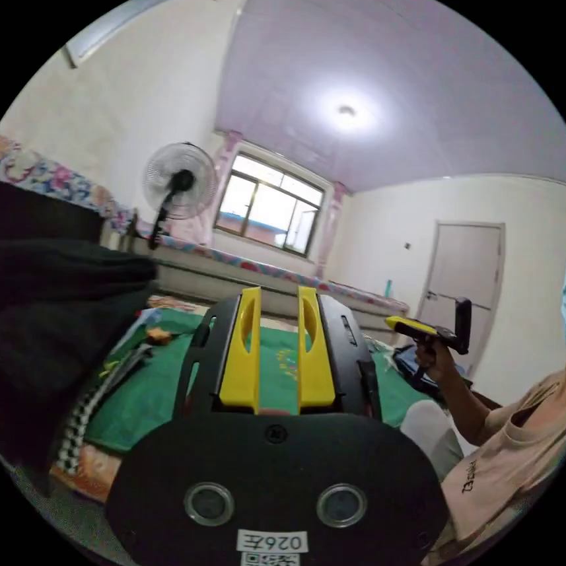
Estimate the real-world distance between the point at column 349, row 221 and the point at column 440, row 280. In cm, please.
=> Taking depth into account, the point at column 349, row 221 and the point at column 440, row 280 are 280.2 centimeters apart.
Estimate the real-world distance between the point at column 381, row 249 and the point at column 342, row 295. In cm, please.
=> Taking depth into account, the point at column 381, row 249 and the point at column 342, row 295 are 218.2 centimeters apart.
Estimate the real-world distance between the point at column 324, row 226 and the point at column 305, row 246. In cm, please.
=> Taking depth into account, the point at column 324, row 226 and the point at column 305, row 246 are 67.3 centimeters apart.
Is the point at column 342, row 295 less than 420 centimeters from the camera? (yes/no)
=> Yes.
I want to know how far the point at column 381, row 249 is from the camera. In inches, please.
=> The camera is separated from the point at column 381, row 249 by 144.6 inches.
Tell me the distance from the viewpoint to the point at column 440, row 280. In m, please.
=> In camera coordinates, the point at column 440, row 280 has a depth of 2.492 meters.
